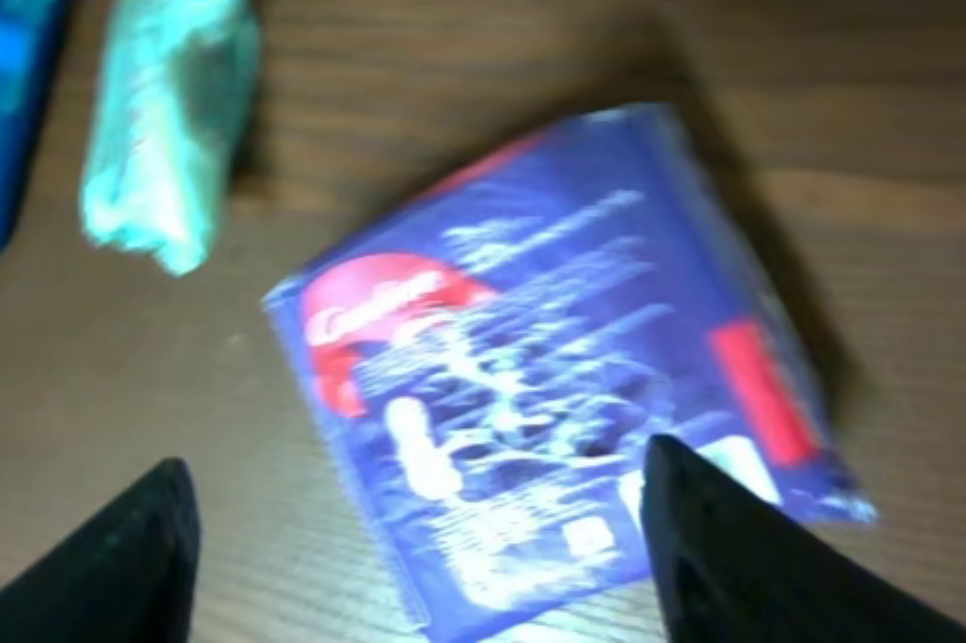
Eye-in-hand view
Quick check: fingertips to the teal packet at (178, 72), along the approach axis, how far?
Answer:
About 6.4 inches
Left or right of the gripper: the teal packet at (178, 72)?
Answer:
Left
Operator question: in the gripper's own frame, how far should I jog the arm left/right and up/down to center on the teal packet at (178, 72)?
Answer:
Left: 2.9 inches, then up: 1.1 inches
